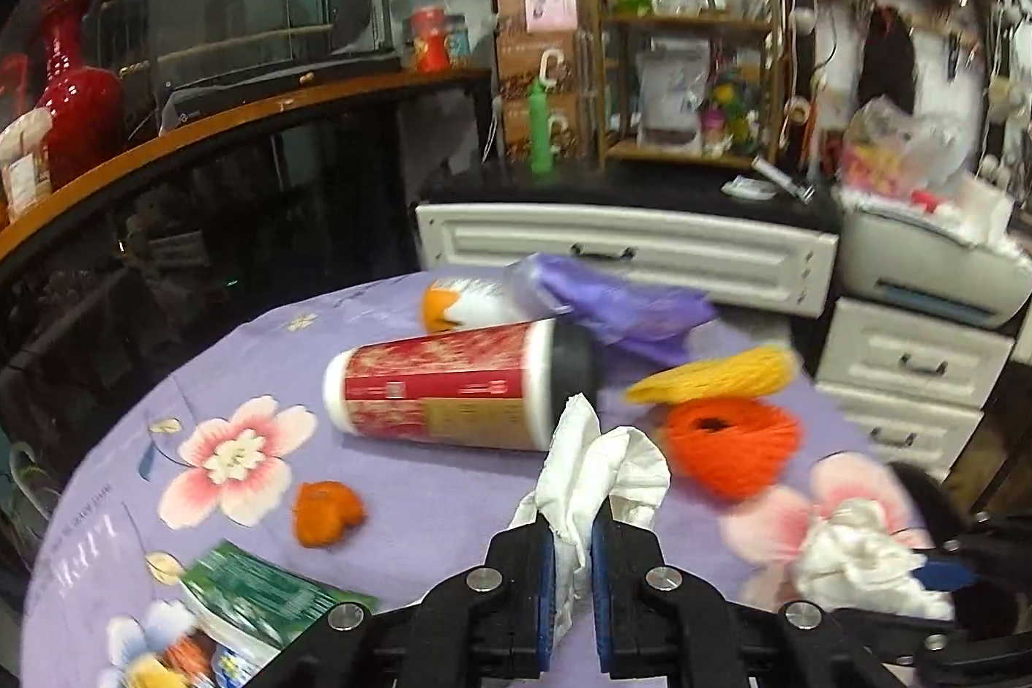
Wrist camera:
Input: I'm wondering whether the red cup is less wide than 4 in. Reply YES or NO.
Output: YES
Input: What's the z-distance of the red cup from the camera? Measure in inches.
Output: 9.8
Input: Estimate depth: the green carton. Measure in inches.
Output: 5.8
